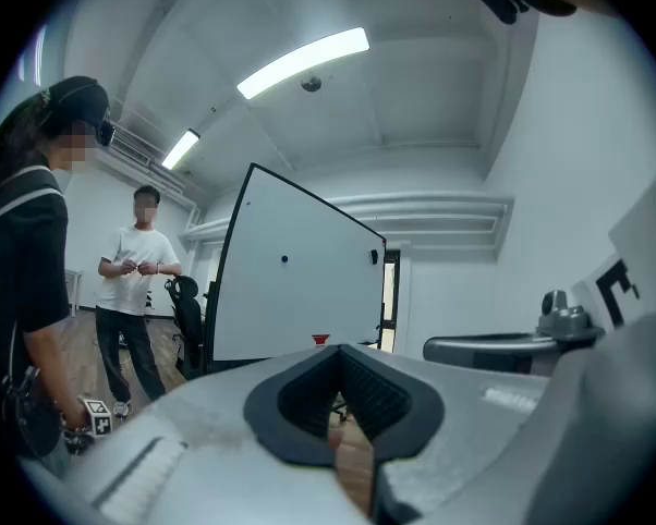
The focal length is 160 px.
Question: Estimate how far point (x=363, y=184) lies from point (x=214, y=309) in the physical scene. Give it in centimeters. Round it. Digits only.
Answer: 205

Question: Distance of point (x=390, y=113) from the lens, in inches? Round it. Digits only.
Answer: 59

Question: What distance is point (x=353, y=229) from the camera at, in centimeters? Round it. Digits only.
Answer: 117

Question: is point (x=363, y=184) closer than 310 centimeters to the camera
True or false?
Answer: True

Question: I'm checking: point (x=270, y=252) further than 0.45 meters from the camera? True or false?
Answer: True

